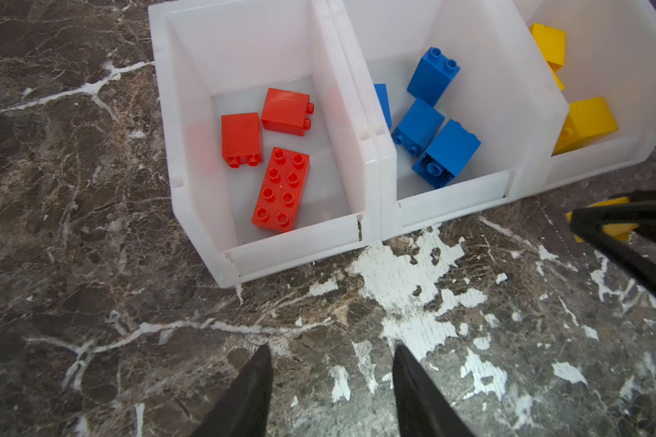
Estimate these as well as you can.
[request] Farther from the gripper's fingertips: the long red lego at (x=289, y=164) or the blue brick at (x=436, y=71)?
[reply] the blue brick
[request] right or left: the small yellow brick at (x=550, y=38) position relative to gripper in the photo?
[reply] right
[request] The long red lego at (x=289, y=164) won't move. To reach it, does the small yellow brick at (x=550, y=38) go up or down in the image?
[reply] down
